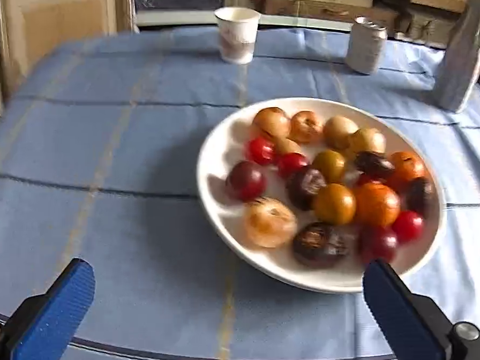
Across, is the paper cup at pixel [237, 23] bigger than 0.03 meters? yep
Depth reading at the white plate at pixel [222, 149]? 0.349 meters
